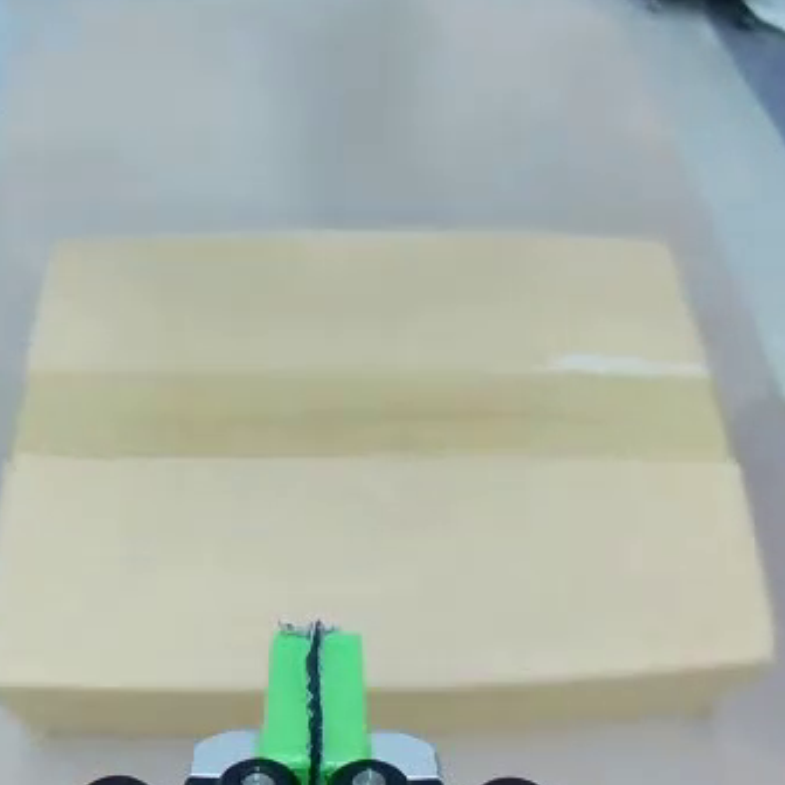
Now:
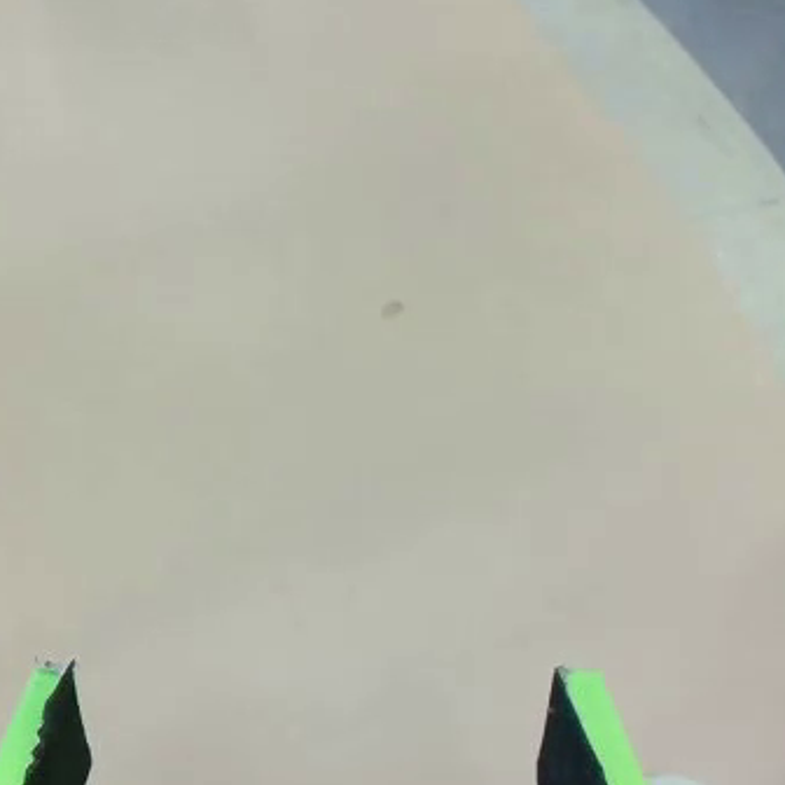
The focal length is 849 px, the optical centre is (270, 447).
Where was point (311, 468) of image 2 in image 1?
hidden
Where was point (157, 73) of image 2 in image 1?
[291, 163]
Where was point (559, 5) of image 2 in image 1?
[731, 179]
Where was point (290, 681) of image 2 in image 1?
out of view
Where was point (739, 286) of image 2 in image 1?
out of view
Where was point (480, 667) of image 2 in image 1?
out of view
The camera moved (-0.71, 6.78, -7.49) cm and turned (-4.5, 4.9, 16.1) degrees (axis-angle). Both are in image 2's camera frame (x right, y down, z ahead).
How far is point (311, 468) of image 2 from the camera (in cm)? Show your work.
Same point in image 1: hidden, so can't triangulate
Estimated depth ~ 51.5 cm
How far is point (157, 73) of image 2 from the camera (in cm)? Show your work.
Same point in image 1: (291, 163)
Lens distortion: too large to triangulate
Estimated depth ~ 68.3 cm
